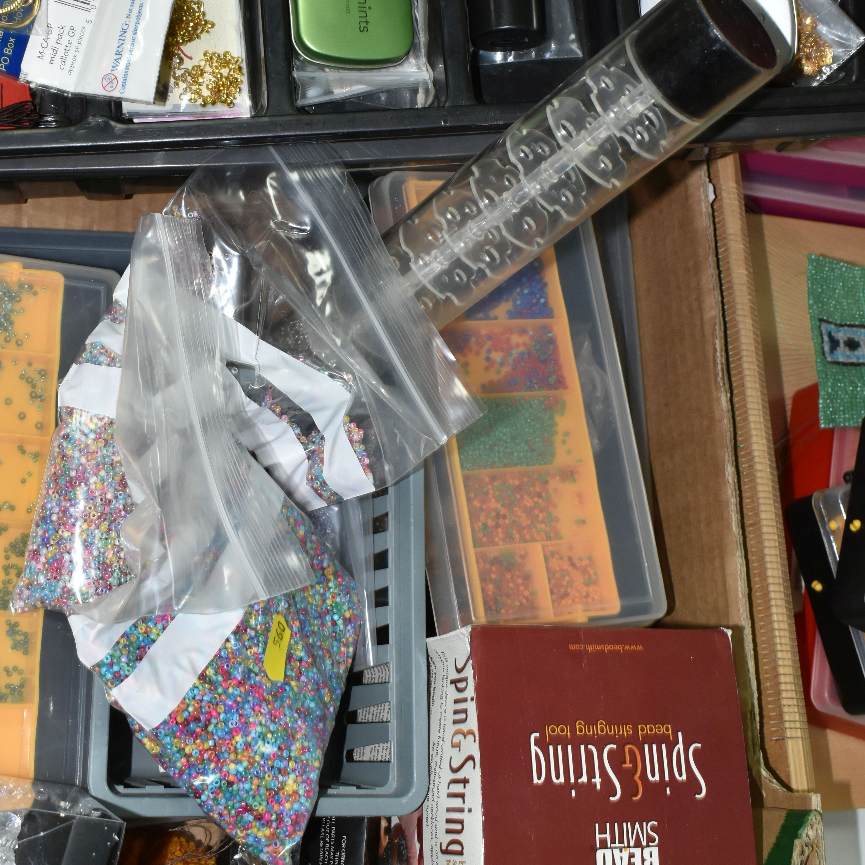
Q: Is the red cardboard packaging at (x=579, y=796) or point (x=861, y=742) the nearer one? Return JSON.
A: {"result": "red cardboard packaging at (x=579, y=796)"}
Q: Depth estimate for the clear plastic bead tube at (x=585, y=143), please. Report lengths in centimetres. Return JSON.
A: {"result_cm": 52.2}
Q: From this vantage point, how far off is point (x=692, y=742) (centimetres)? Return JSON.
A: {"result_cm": 52.3}
